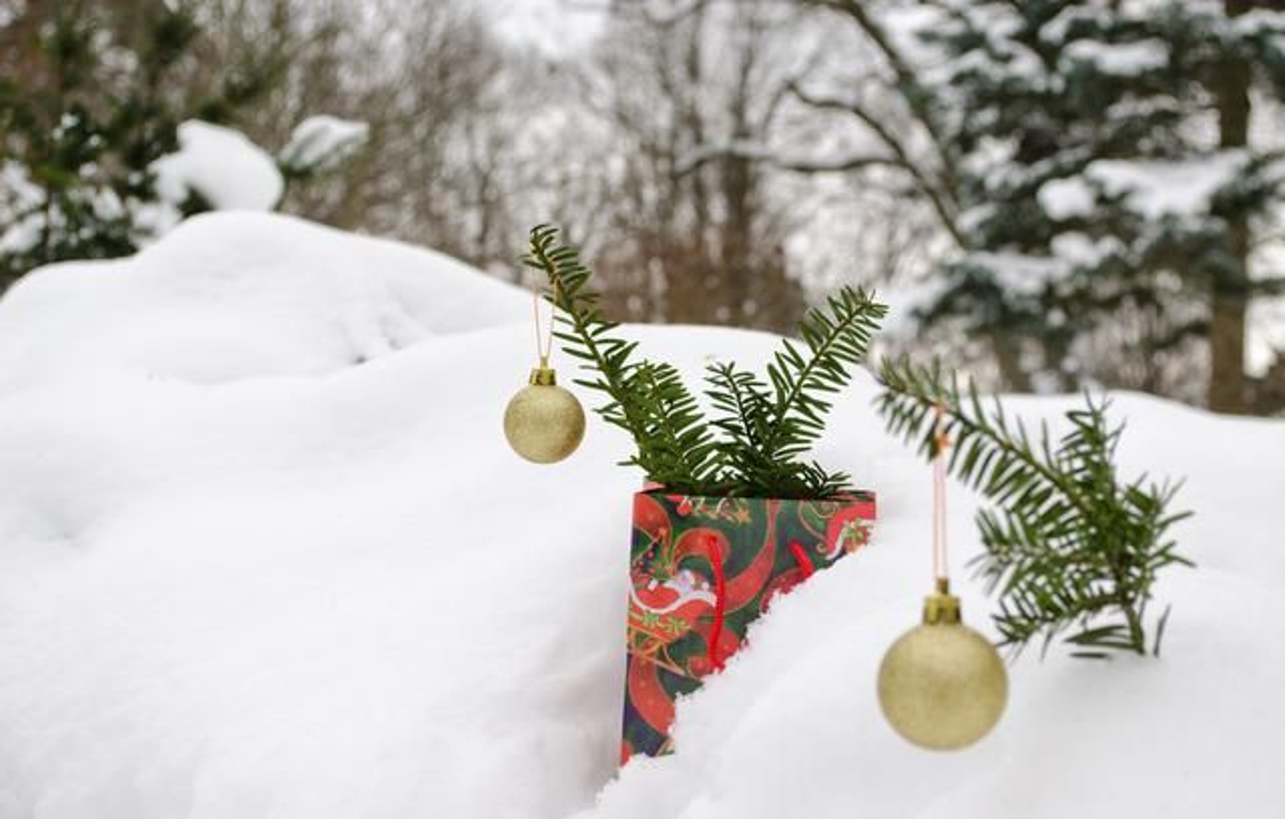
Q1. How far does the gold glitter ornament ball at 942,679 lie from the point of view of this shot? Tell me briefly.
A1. The estimated depth of the gold glitter ornament ball at 942,679 from the camera is 17.0in.

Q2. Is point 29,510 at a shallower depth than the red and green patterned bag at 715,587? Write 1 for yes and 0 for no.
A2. 0

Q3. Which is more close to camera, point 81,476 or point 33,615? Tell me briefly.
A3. From the camera's viewpoint, the closer of point 81,476 and point 33,615 is point 33,615.

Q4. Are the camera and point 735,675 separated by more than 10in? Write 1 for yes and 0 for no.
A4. 1

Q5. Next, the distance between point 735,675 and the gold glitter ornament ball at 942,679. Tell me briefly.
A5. The straight-line distance between point 735,675 and the gold glitter ornament ball at 942,679 is 5.7in.

